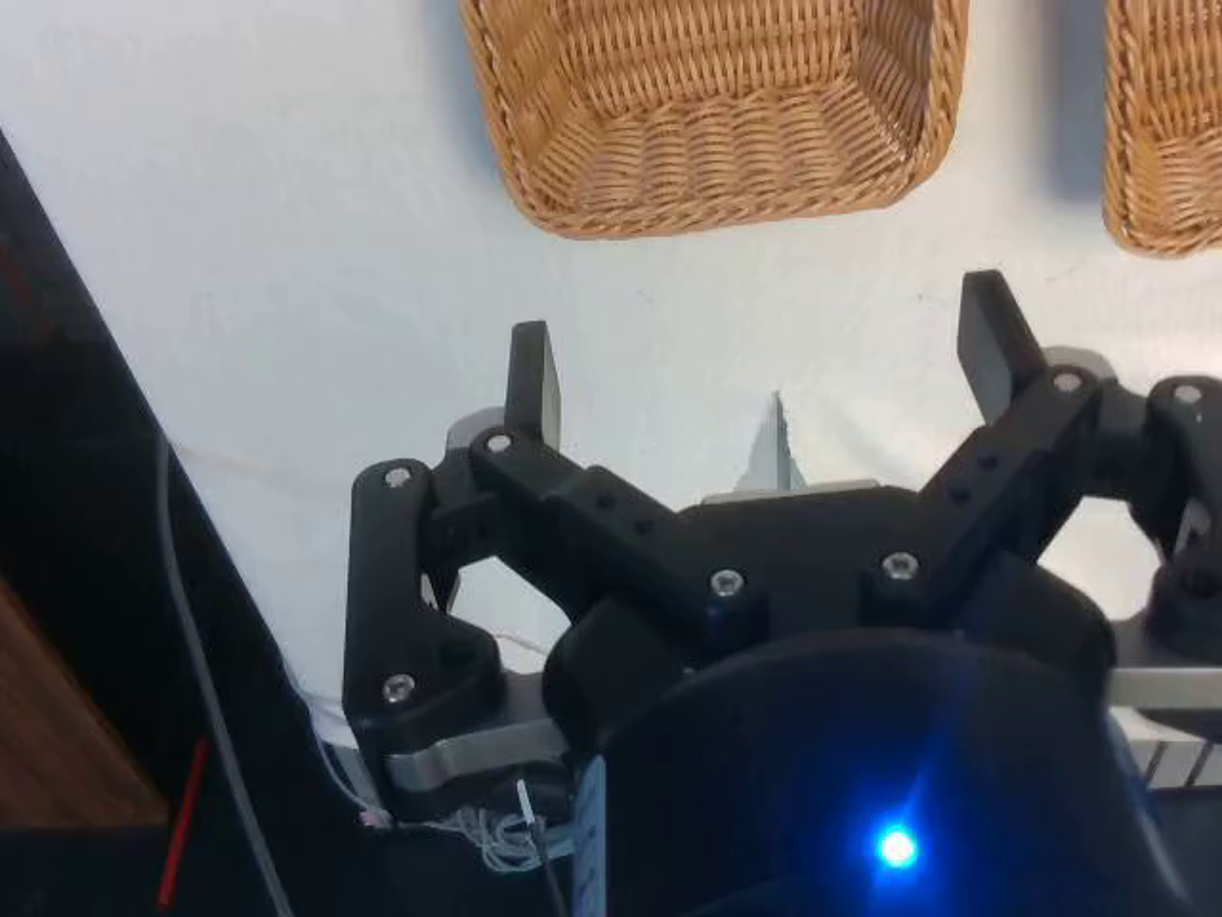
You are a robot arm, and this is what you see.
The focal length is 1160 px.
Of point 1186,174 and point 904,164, point 904,164 is higher.
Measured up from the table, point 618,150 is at 27 mm.
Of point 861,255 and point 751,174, point 751,174 is higher.
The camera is 516 mm above the table.
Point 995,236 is 0 mm above the table.
